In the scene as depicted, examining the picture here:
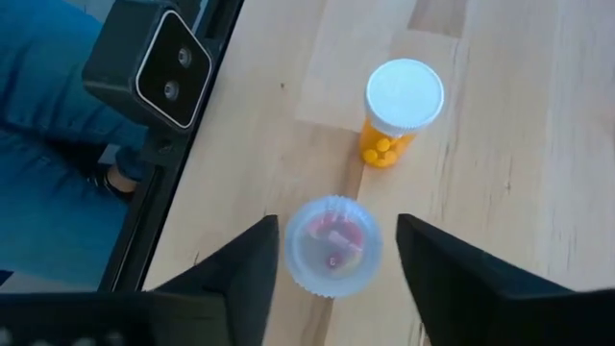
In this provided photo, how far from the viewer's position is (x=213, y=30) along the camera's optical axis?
0.188 metres

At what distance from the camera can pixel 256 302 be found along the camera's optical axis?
76 millimetres

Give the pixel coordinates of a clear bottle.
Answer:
(332, 246)

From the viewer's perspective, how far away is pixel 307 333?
14.5 centimetres

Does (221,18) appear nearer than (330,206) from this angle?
No

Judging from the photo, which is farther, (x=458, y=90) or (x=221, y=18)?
(x=221, y=18)

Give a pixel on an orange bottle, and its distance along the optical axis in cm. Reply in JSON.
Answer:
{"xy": [394, 119], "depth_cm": 10.4}

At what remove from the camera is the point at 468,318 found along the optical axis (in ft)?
0.218

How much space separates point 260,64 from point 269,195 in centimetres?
7.7

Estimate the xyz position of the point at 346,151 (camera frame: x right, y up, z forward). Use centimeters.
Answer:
(1.8, 1.2, 16.5)

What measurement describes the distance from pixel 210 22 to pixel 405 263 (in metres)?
0.176

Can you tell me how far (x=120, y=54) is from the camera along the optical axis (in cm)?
12.6

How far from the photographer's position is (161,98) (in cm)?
13.7

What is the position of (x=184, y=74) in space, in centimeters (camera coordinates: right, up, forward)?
(-6.1, 4.7, 14.7)

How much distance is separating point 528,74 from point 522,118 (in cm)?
2.7

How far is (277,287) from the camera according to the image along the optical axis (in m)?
0.151

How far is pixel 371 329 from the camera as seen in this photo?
0.471 ft

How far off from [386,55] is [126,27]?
0.129 meters

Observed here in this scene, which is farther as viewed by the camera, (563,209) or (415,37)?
(415,37)
